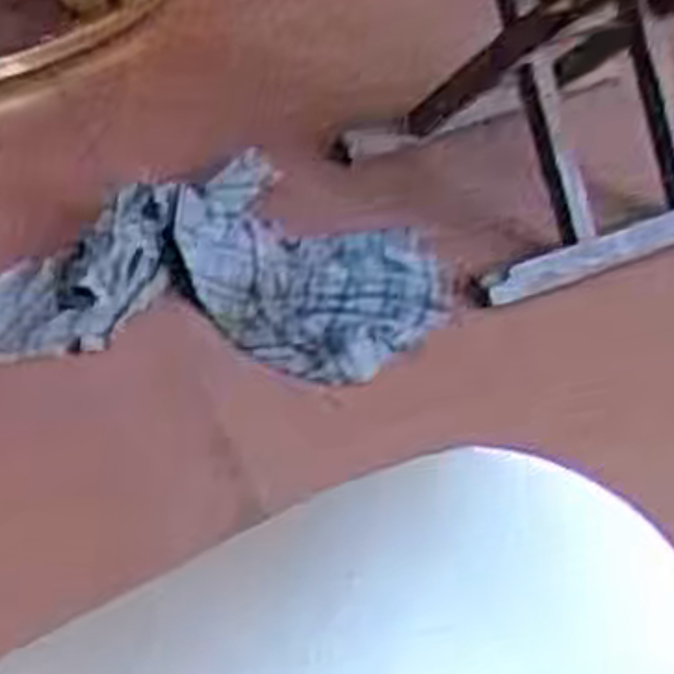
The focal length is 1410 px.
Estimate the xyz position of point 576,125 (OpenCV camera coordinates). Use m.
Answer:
(0.213, -0.188, 1.278)

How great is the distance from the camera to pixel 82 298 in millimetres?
1110

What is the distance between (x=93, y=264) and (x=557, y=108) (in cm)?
44.5

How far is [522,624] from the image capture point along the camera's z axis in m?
0.320

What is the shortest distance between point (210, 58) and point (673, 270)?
51.7 centimetres

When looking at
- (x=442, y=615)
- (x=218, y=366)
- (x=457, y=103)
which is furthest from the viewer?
(x=457, y=103)

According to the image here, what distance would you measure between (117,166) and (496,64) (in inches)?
14.48

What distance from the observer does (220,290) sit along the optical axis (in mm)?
1142

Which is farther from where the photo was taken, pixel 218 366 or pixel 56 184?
pixel 56 184

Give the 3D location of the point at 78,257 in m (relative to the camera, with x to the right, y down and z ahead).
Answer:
(-0.209, -0.065, 1.137)

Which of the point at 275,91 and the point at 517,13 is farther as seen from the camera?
the point at 275,91

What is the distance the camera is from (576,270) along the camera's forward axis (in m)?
1.165

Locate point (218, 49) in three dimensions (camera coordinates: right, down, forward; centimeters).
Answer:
(-12.0, -29.0, 143.1)

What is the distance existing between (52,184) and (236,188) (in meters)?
0.178

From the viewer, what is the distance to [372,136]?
1.298 m

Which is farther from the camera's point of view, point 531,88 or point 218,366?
point 531,88

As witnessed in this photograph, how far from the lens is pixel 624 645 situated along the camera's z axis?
32.6cm

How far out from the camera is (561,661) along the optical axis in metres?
0.318

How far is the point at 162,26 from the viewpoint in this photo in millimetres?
1458

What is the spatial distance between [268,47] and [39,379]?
0.529 m

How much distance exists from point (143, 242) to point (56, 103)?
28.0 centimetres

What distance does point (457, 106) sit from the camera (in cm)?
126.1

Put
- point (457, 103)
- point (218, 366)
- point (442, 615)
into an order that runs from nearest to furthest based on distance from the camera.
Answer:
1. point (442, 615)
2. point (218, 366)
3. point (457, 103)
